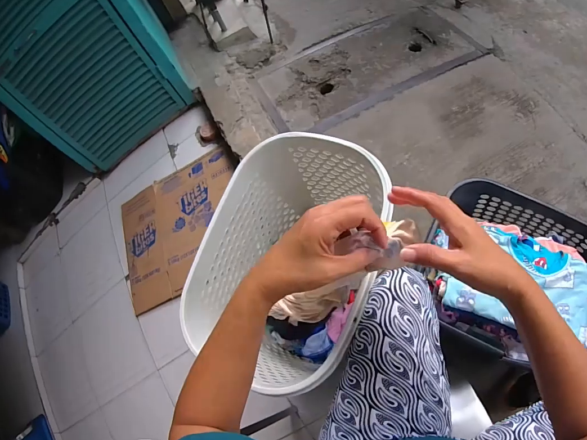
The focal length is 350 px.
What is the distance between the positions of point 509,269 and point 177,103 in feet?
4.743

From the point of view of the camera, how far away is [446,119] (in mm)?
1177

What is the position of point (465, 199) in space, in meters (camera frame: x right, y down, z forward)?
(0.365, -0.048, 0.678)

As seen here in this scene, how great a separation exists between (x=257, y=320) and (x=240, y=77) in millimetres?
1384

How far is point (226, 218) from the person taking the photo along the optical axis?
664mm

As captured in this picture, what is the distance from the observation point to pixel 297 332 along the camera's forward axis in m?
0.819

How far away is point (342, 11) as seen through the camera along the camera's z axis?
5.285ft

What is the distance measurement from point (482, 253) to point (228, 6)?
180.8 centimetres

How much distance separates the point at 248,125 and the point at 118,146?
2.077 feet

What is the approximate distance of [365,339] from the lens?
468 mm

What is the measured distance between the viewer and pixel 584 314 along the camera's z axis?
1.481ft

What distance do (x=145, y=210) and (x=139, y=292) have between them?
337 mm

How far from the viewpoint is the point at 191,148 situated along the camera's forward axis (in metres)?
1.394

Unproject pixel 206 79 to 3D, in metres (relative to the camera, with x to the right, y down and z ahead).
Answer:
(-0.397, -0.607, 1.400)

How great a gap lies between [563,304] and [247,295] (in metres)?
0.547

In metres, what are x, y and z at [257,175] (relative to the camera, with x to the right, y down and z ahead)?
(-0.074, -0.088, 0.693)

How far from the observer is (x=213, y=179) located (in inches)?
50.48

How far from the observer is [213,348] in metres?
0.314
